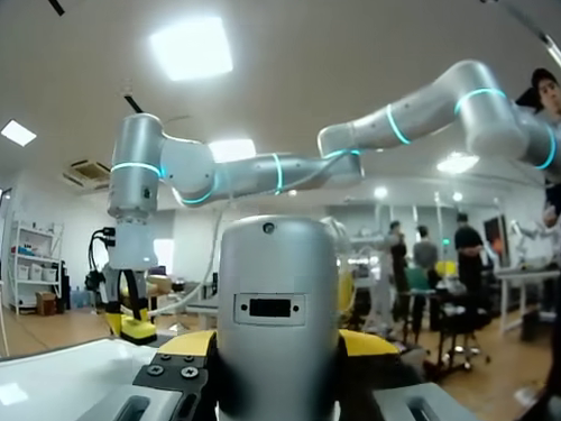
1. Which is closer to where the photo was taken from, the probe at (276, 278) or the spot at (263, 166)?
the probe at (276, 278)
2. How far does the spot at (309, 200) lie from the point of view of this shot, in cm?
479.6 centimetres
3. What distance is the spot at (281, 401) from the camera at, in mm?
63 millimetres
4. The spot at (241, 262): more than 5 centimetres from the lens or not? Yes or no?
yes
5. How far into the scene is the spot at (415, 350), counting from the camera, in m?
1.364 metres
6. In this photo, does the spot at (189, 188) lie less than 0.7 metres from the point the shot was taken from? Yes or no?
yes
